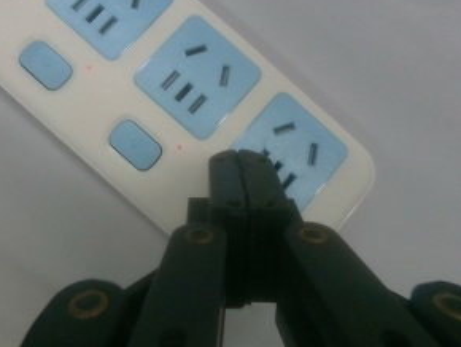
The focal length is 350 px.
**Does the power strip need moving right or left to be centred horizontally in the frame? Answer in JSON.**
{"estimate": "right"}

**From the camera's view, compared with the small blue switch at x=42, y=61, is the power strip right or left? Answer in JSON.**
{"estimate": "right"}

**Hey, can you tell me if the small blue switch is narrower than 0.03 metres? Answer in JSON.**
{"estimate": true}

